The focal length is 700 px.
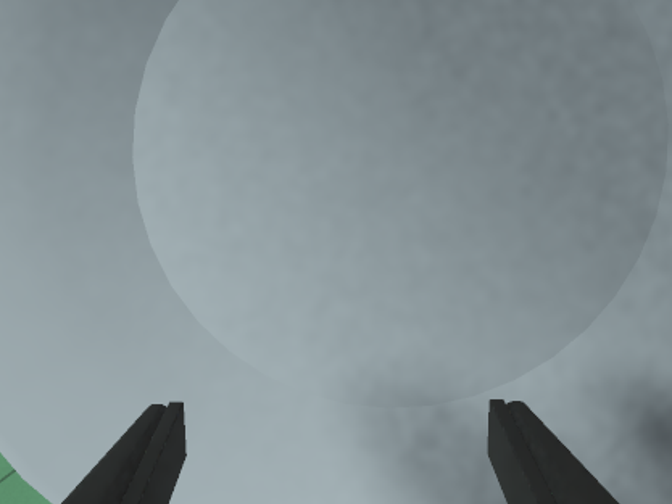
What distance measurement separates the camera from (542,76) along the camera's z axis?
14.2cm

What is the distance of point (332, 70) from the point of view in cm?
14.0

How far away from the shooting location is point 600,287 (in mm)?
155

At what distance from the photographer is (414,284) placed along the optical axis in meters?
0.154

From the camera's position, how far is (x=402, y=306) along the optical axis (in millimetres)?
155

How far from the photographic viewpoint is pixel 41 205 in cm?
13.9

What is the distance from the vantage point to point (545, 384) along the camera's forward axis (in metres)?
0.159

